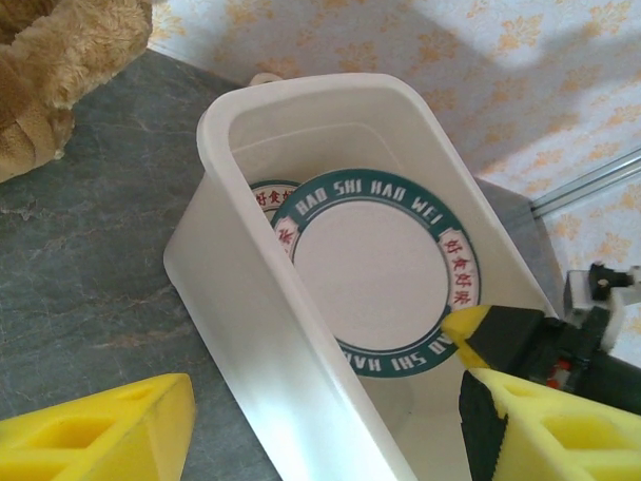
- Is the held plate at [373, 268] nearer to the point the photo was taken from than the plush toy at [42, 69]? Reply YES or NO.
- NO
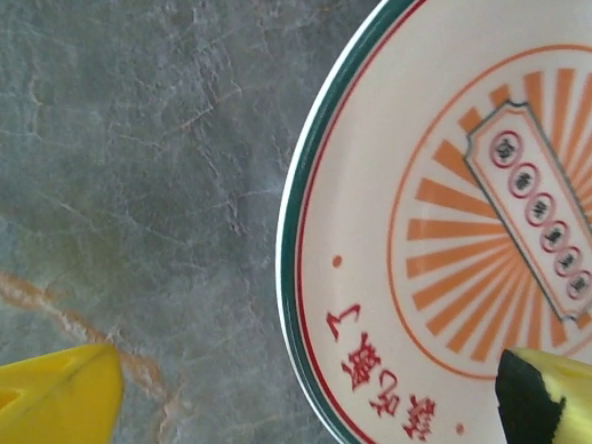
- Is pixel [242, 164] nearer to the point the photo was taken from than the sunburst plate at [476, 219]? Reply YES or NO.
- YES
